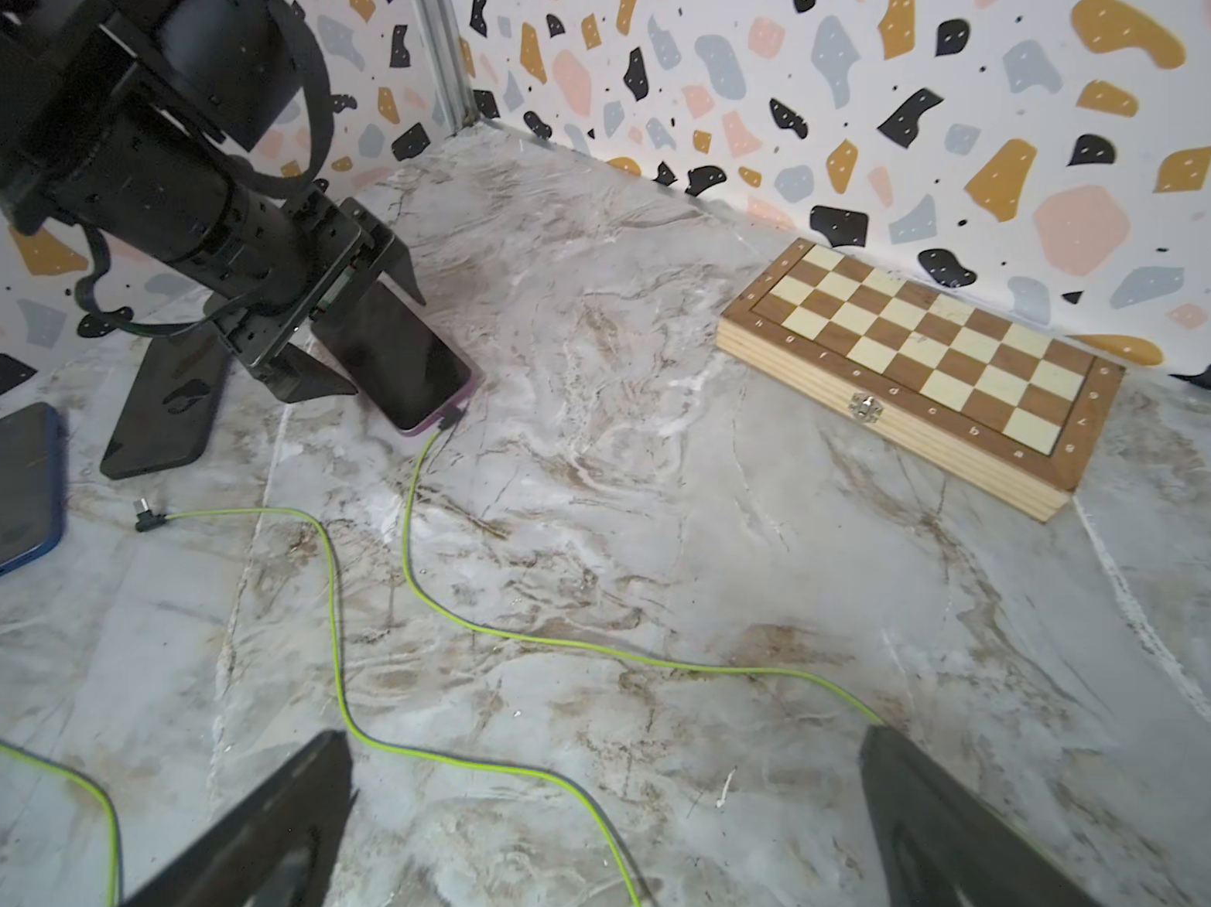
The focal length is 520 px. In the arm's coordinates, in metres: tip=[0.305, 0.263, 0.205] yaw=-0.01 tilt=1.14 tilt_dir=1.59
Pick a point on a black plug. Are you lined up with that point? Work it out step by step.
Black plug: pixel (449, 417)
Going straight down, the gripper lands at: (636, 848)
Error right in the picture ≈ -0.133 m
Error up in the picture ≈ 0.245 m
Picture right, in the arm's axes = (cos(yaw), sin(yaw)) = (cos(-0.01), sin(-0.01)) = (1.000, -0.010)
Picture up, in the arm's axes = (-sin(yaw), cos(yaw)) = (0.010, 1.000)
Move = error right · picture right + error up · picture up = -0.133 · (1.000, -0.010) + 0.245 · (0.010, 1.000) = (-0.131, 0.246) m
Goal = tip + move = (0.305, 0.263) + (-0.131, 0.246) = (0.174, 0.509) m
Length of the move = √((-0.131)² + 0.246²) = 0.279 m
Lined up (within 0.02 m)? 0.279 ≥ 0.02, so no
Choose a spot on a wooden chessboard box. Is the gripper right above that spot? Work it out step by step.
Wooden chessboard box: pixel (912, 368)
Going straight down, the gripper lands at: (636, 848)
Error right in the picture ≈ 0.195 m
Error up in the picture ≈ 0.248 m
Picture right, in the arm's axes = (cos(yaw), sin(yaw)) = (cos(-0.01), sin(-0.01)) = (1.000, -0.010)
Picture up, in the arm's axes = (-sin(yaw), cos(yaw)) = (0.010, 1.000)
Move = error right · picture right + error up · picture up = 0.195 · (1.000, -0.010) + 0.248 · (0.010, 1.000) = (0.197, 0.246) m
Goal = tip + move = (0.305, 0.263) + (0.197, 0.246) = (0.502, 0.509) m
Length of the move = √(0.197² + 0.246²) = 0.315 m
Lined up (within 0.02 m)? 0.315 ≥ 0.02, so no
